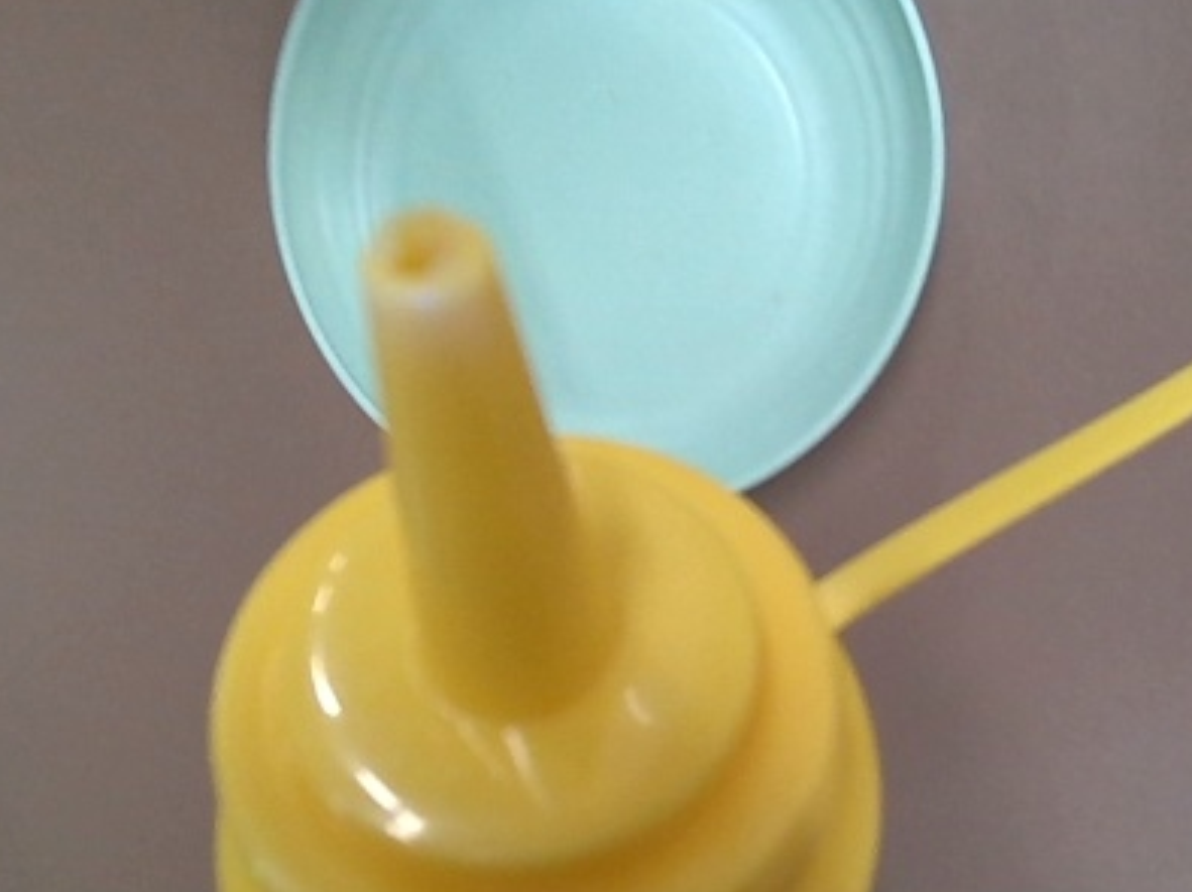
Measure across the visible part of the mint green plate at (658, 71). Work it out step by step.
Real span ≈ 19.7 cm
Edges: (270, 173), (942, 173)
Span in pixels = 942 - 270 = 672 px
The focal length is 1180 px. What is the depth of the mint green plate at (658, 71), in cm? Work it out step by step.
Depth = focal length · real span / span in pixels = 1180 · 19.7 / 672 = 34.6 cm
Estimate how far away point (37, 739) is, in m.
0.445
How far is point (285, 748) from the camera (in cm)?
7.5
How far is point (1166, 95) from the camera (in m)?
0.327
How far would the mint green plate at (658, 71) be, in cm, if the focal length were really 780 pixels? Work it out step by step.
Depth = focal length · real span / span in pixels = 780 · 19.7 / 672 = 22.9 cm
